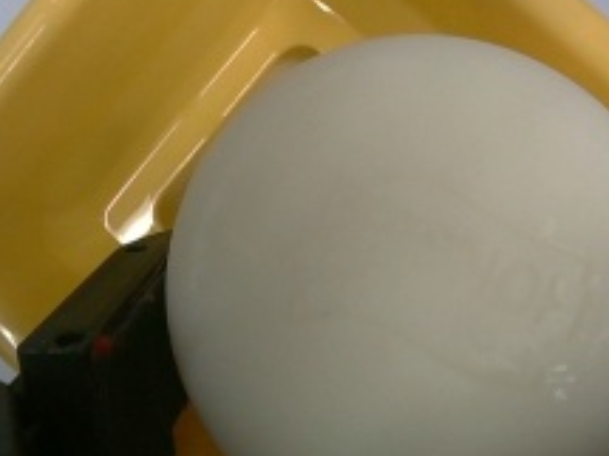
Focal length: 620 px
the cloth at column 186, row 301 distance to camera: cloth not found
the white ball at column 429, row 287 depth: 0.063 m
